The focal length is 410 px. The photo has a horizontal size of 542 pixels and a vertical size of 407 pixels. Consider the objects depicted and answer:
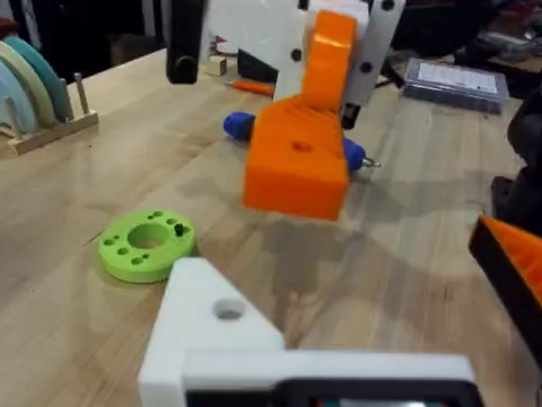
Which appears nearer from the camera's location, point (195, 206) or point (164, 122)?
point (195, 206)

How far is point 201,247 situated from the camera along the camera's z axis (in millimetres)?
413

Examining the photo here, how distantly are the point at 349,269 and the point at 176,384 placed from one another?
31.0 centimetres

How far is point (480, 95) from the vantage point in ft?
2.523

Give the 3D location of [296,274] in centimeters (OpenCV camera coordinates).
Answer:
(2.5, 6.7, 39.2)

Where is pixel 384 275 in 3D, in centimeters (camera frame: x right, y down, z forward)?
(11.2, 7.1, 40.0)

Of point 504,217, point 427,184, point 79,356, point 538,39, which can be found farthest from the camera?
point 538,39

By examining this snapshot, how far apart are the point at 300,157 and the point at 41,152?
0.490 metres

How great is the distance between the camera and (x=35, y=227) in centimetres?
41.9

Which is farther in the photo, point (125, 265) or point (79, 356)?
point (125, 265)

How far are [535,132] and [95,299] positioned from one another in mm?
430

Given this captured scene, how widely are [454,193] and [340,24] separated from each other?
0.398 meters

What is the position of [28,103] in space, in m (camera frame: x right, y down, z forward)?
(-0.291, -0.120, 0.506)

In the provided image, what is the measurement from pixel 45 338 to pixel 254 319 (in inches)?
10.26

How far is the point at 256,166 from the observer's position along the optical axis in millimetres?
150

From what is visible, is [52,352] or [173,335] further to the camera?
[52,352]

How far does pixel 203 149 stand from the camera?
574 mm

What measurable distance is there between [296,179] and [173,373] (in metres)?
0.075

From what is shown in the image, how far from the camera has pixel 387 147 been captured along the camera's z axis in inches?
24.60

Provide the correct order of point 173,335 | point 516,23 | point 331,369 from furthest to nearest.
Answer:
point 516,23
point 173,335
point 331,369

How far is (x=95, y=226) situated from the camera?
0.427 meters

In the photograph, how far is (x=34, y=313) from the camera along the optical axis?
33.6 centimetres

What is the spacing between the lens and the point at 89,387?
29.0 cm
